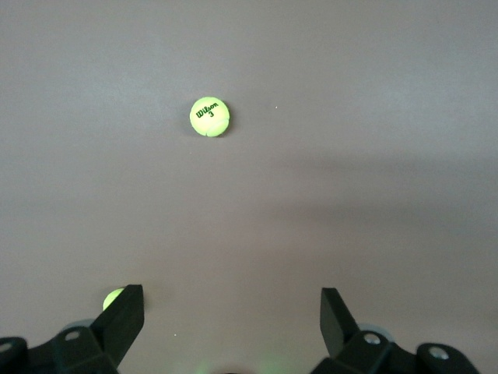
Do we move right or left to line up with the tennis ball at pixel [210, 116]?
Left.
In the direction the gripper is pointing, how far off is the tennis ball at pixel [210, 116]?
Roughly 0.356 meters.
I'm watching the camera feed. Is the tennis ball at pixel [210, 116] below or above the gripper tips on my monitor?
Above.
